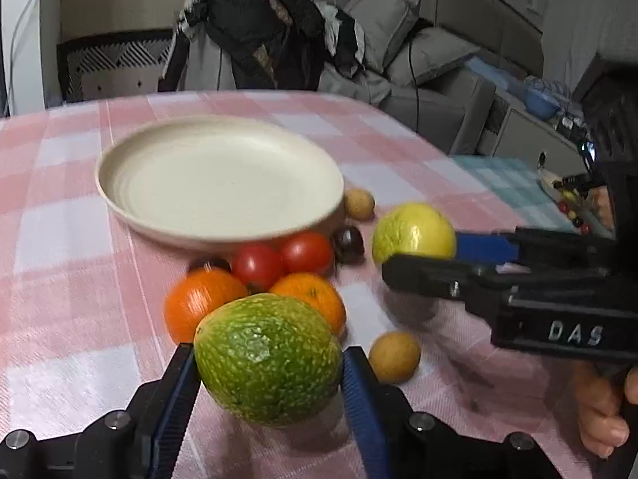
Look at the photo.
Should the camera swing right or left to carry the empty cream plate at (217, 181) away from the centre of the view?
right
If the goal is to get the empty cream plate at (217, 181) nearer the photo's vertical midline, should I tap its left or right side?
left
